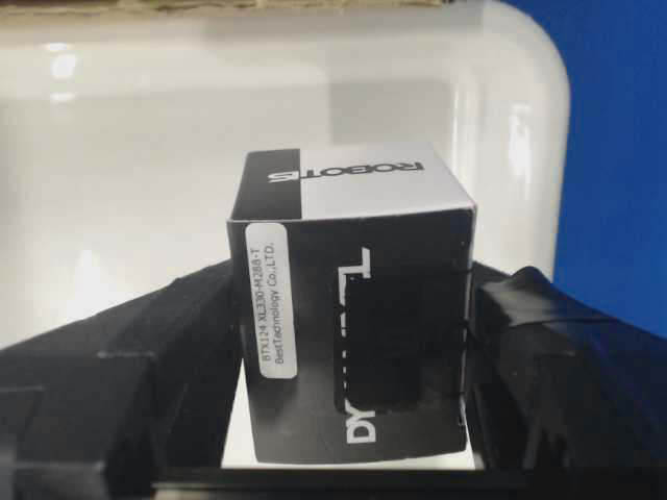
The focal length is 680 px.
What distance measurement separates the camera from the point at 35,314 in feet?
0.795

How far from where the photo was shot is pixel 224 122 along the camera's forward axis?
218 mm

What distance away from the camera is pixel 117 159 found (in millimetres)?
222

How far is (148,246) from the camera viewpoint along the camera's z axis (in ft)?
0.768

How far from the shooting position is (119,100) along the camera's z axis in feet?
0.703

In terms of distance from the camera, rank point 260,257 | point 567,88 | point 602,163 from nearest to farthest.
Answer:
1. point 260,257
2. point 567,88
3. point 602,163

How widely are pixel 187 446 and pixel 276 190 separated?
0.166 ft

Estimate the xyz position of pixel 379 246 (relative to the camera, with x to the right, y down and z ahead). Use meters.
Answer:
(0.009, -0.002, 0.120)

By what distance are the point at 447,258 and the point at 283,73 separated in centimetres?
11.3

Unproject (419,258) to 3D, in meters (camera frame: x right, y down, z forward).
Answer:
(0.016, 0.000, 0.121)

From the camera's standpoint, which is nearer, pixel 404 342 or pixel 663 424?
pixel 663 424

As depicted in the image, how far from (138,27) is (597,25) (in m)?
0.143

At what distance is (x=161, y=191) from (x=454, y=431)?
0.135m

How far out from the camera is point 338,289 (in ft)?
0.406

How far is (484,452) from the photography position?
0.123 metres

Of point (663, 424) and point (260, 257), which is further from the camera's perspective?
point (260, 257)

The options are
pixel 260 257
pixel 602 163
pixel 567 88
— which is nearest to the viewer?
pixel 260 257

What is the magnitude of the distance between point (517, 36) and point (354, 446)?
124 mm

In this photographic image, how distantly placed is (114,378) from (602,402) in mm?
59

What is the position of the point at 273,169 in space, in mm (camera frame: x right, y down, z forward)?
(-12, -19, 145)

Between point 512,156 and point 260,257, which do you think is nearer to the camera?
point 260,257

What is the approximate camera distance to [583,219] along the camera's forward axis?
0.790ft

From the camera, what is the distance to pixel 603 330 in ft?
0.328
